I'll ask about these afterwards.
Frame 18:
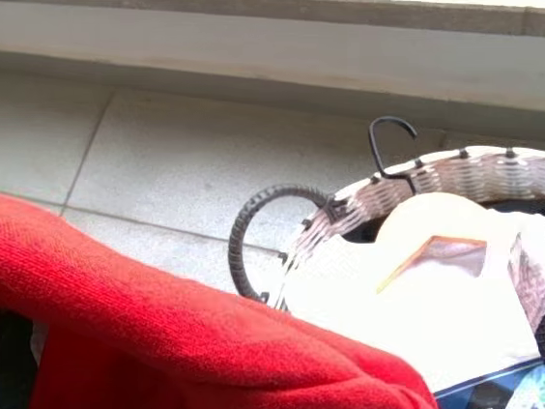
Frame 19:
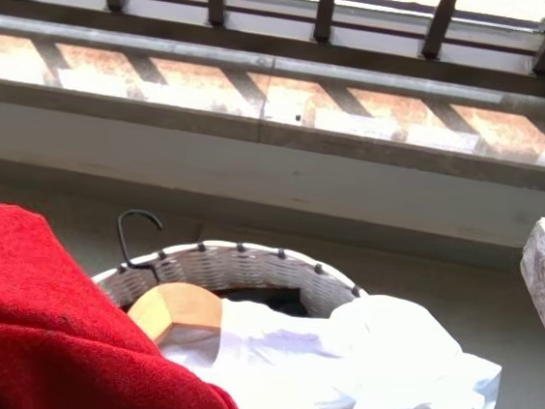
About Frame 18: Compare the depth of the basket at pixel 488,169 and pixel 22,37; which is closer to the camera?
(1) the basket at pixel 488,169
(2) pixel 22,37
(1) the basket at pixel 488,169
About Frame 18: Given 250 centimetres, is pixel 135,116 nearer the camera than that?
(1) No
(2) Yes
(2) Yes
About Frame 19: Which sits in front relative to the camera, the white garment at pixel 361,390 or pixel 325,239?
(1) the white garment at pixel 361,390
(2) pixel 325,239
(1) the white garment at pixel 361,390
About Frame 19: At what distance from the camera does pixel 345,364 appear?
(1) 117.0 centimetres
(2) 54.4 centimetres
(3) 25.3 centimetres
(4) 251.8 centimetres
(2) 54.4 centimetres
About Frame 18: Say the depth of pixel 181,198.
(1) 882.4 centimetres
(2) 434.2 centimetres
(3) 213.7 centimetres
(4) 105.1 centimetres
(4) 105.1 centimetres
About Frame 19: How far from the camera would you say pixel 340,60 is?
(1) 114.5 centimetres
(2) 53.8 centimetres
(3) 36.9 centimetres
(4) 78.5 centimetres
(4) 78.5 centimetres
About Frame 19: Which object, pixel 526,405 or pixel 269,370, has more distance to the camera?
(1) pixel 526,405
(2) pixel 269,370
(1) pixel 526,405
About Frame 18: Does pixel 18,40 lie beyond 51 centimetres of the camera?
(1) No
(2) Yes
(2) Yes
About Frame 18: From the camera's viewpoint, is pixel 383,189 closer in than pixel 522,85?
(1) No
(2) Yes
(2) Yes
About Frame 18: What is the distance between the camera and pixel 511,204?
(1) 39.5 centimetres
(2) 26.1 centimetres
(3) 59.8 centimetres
(3) 59.8 centimetres
